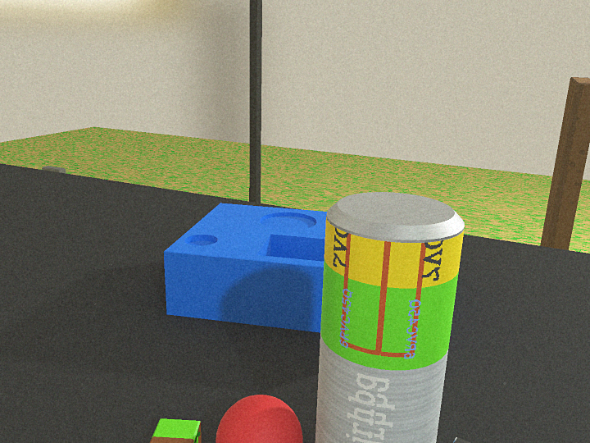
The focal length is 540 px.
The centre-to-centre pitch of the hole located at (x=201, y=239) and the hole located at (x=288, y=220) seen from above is 84 mm.
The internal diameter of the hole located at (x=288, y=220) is 49 mm.
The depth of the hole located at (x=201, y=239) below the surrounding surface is 5 mm.
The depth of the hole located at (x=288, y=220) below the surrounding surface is 4 mm.
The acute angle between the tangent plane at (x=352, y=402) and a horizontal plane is 90 degrees.
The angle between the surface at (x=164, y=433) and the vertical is 90 degrees.
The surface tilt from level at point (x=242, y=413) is 25 degrees.
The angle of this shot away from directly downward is 72 degrees.
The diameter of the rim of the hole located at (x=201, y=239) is 25 mm.
